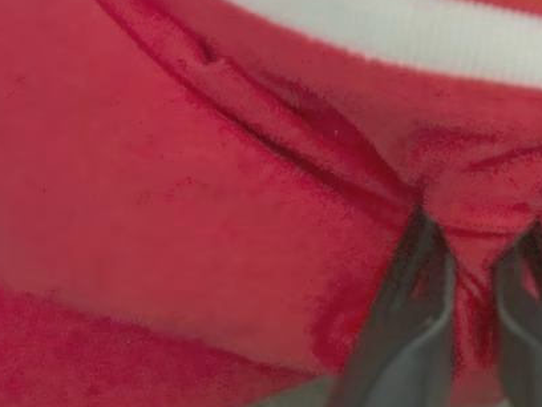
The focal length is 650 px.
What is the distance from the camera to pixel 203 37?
11.1 cm

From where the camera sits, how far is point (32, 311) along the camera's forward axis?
0.14 metres

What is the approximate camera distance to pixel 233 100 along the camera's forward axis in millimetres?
110

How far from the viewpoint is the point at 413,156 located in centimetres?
9.7

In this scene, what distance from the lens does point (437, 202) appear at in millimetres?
96

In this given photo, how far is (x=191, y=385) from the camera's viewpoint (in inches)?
5.16
